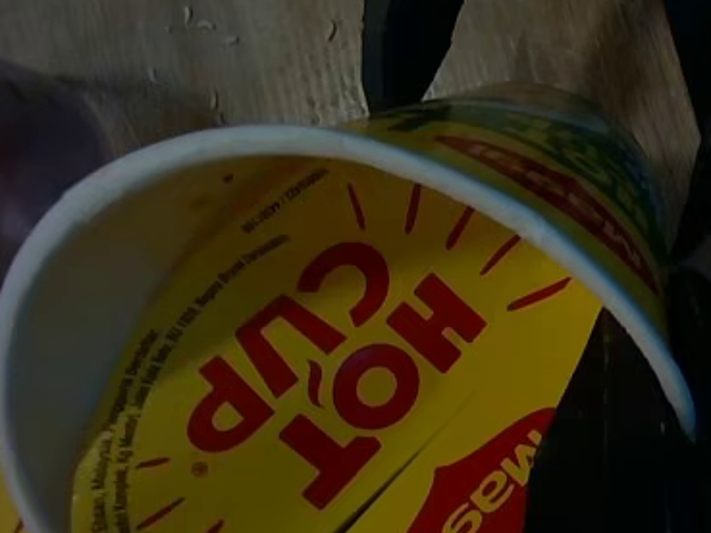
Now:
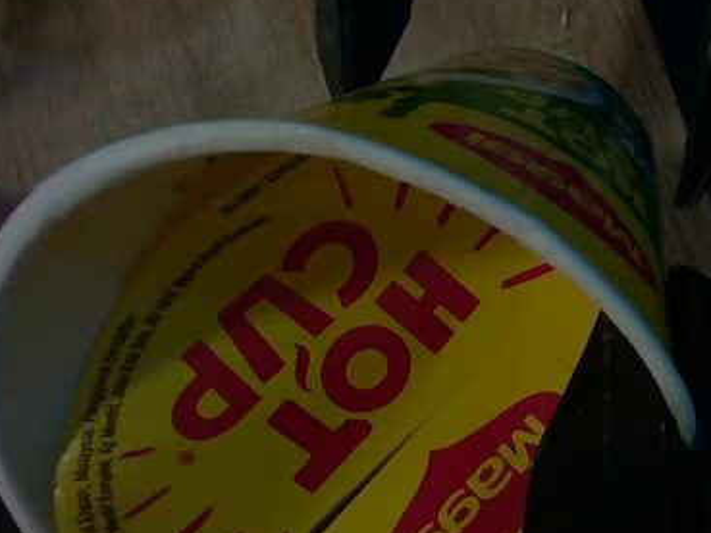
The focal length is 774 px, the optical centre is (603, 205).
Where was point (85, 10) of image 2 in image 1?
out of view
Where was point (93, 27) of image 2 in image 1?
out of view
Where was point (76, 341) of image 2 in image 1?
on the gripper
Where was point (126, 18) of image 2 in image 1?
out of view
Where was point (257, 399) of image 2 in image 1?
on the gripper
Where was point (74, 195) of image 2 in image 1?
on the gripper
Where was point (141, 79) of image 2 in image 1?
out of view
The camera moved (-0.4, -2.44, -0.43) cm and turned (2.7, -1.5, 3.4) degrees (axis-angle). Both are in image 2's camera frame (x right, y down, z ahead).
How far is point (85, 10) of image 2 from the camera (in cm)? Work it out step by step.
Same point in image 1: out of view, so can't triangulate
Depth by eye ~ 30.5 cm
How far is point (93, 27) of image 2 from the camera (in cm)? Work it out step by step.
Same point in image 1: out of view, so can't triangulate
Depth by eye ~ 30.4 cm
